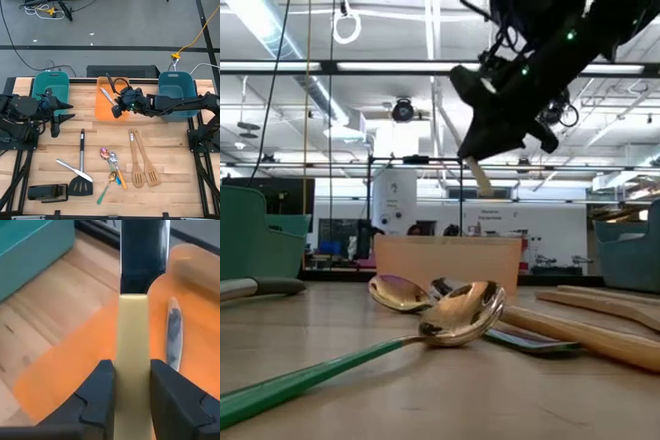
- More than 0.1 m between the camera and the silver knife at (171, 336)? True or false?
= true
- I want the depth gap: how far behind the spot at (193, 416) is the utensil at (141, 266), in m? Leave out the unit.
= 0.026
- Guess how far the spot at (190, 238) is from the lens. [m] Leave out the unit.
= 1.718
- Estimate depth: the spot at (190, 406). [m] Leave out the unit.
= 0.069
- Depth to the spot at (87, 329), please. [m] Leave out the unit.
= 0.276
- Which is the closer of the two, the spot at (0, 250) or the spot at (60, 312)?
= spot at (60, 312)
- Depth reading at the spot at (42, 278), in m? Leave out the unit.
= 0.408
